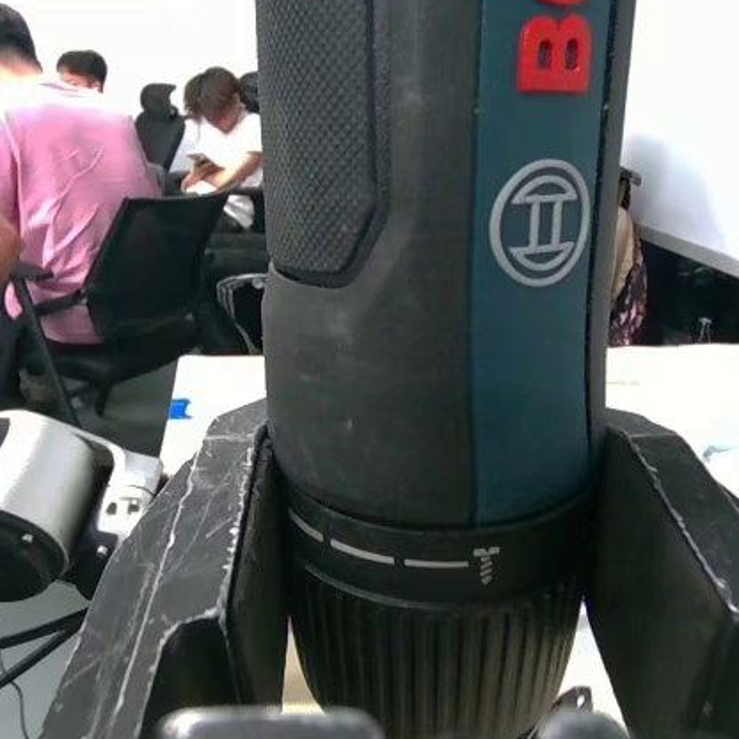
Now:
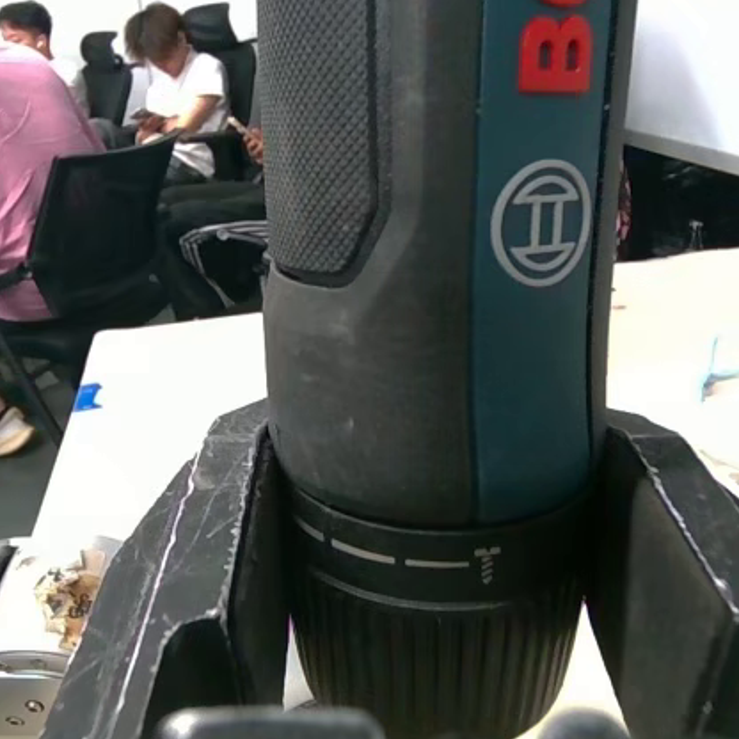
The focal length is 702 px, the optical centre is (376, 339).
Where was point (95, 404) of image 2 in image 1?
[186, 415]
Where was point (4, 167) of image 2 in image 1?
[73, 201]
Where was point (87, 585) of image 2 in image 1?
hidden
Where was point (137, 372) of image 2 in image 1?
[218, 393]
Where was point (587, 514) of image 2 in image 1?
on the gripper
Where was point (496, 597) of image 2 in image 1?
on the gripper
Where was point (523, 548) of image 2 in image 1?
on the gripper
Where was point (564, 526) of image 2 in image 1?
on the gripper
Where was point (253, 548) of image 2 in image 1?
on the gripper
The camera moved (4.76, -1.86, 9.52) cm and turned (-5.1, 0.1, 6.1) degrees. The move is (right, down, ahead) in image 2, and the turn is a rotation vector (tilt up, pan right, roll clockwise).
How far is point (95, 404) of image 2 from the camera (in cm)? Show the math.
Match in image 1: (186, 415)
Lens distortion: small
Corrected for the turn = (186, 415) rotated by (5.1, -0.1, -6.1) degrees = (192, 372)
Parallax in x = 192 - 95 = 97 px
Pixels from centre = 192 - 376 = -184 px
Depth = (focal length · move right - pixels from centre · move ahead) / parallax = (702 · 4.76 - (-184) · 9.52) / 97 = (3341.52 - (-1751.68)) / 97 = 5093.2 / 97 = 52.5 cm
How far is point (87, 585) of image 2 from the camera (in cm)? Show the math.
Match in image 1: hidden, so can't triangulate
Depth ≈ 22.1 cm
